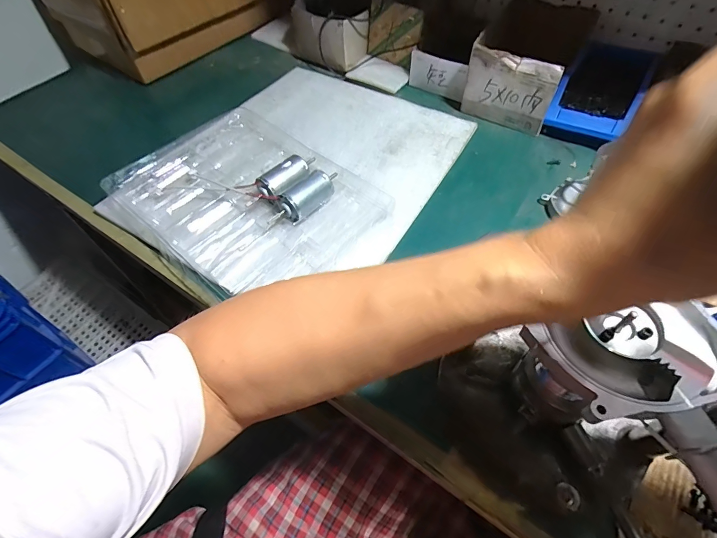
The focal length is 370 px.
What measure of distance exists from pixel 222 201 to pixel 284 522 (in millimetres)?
414

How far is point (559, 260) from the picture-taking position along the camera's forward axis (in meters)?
0.151

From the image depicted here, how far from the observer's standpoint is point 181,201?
545mm

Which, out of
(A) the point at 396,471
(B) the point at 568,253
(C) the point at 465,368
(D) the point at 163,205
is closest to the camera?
(B) the point at 568,253

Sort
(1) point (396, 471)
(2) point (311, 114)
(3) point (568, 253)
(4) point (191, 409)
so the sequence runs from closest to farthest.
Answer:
(3) point (568, 253) → (4) point (191, 409) → (1) point (396, 471) → (2) point (311, 114)

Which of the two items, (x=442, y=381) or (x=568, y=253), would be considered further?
(x=442, y=381)

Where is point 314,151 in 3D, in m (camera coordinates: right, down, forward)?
(-0.070, -0.187, 0.592)

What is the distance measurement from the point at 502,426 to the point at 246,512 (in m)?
0.296

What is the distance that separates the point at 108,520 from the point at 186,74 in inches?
36.71

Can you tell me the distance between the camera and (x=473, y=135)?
61.5 centimetres

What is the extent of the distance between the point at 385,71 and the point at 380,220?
38.4 centimetres

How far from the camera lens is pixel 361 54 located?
750mm

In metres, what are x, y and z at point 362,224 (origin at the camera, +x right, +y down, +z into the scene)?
(0.006, -0.059, 0.503)

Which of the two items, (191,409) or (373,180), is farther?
(373,180)

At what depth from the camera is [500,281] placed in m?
0.162

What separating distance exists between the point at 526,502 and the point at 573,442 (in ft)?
0.219

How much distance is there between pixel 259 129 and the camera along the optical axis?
63.8 cm

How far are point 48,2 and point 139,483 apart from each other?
1.210 m

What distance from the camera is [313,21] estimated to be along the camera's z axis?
71.3 cm

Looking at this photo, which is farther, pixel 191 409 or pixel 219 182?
pixel 219 182

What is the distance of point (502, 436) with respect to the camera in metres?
0.354

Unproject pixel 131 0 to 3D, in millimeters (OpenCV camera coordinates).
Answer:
(-417, -493, 686)

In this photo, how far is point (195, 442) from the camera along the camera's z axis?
0.209 metres
